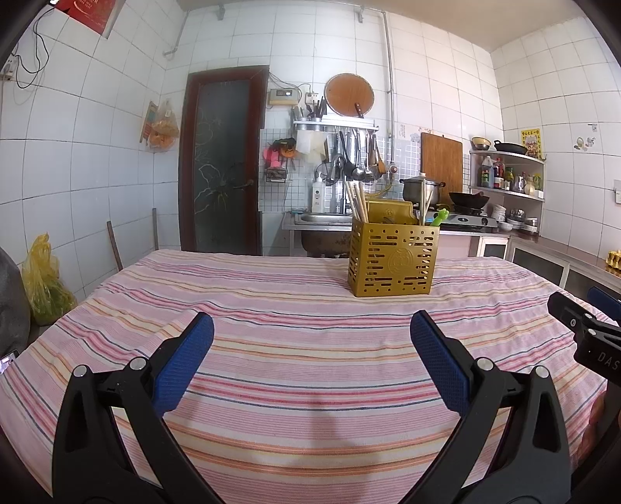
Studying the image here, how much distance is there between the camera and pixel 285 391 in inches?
7.65

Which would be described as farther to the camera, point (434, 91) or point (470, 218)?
point (434, 91)

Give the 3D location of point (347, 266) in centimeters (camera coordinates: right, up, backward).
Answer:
(8.4, -4.5, -54.8)

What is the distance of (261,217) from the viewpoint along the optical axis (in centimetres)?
168.9

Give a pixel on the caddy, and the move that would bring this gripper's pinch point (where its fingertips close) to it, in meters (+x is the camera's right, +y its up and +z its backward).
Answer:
(394, 261), offset (0.145, 0.010, -0.268)

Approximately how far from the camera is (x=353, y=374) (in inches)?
8.66

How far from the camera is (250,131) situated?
1.536 metres

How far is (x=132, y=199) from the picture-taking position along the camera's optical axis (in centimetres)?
129.0

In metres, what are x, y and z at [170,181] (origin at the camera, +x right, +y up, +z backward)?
(-1.073, 0.506, -1.571)

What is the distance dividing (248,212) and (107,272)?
3.502ft

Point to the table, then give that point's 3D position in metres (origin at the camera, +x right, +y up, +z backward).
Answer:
(272, 349), at (-0.044, -0.118, -0.256)

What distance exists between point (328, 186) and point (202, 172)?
36.91 inches

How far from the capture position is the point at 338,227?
44.86 inches

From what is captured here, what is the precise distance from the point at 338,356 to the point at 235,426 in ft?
0.457

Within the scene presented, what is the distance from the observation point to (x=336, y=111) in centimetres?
152.5

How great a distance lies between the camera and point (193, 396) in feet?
0.558

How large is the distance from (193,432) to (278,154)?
1625 mm

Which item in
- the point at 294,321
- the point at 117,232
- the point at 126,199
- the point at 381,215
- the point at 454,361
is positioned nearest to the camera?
the point at 454,361

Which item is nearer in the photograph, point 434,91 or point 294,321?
point 294,321

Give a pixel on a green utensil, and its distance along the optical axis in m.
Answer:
(439, 217), 0.386 m
